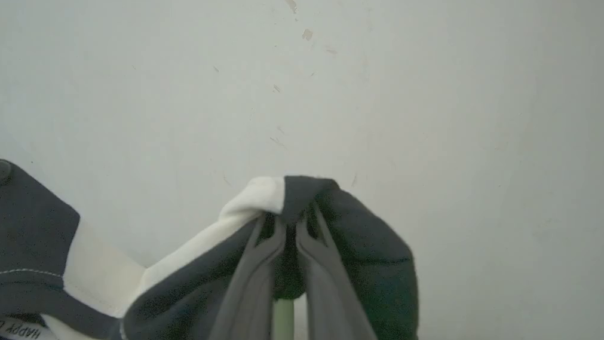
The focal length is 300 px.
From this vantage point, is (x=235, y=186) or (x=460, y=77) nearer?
(x=460, y=77)

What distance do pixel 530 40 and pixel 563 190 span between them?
218 mm

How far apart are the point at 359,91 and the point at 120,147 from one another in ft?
1.82

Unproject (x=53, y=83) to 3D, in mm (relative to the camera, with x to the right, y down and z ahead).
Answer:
(-600, -208, 670)

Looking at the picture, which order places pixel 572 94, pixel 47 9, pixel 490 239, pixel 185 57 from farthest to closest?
pixel 47 9, pixel 185 57, pixel 490 239, pixel 572 94

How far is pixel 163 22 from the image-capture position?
531 millimetres

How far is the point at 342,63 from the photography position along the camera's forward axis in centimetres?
45.9

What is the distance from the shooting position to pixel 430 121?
17.61 inches

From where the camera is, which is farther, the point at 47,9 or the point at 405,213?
the point at 47,9

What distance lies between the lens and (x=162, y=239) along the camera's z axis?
0.73m

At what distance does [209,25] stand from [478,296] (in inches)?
26.24

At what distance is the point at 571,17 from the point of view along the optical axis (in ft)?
1.18

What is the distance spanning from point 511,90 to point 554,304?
0.36m

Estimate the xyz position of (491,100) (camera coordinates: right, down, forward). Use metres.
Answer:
(0.264, -0.097, 0.415)

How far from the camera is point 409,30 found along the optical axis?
0.42 m

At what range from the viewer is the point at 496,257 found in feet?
1.60

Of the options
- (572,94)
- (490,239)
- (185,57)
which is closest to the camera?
(572,94)

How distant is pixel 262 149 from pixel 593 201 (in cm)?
51.5

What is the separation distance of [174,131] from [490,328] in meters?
0.71

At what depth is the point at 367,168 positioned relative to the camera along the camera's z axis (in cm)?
50.2

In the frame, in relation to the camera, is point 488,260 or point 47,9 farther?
point 47,9

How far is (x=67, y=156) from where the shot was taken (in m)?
0.73

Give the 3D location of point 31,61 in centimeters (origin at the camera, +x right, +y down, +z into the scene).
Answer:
(-66.3, -26.6, 67.1)
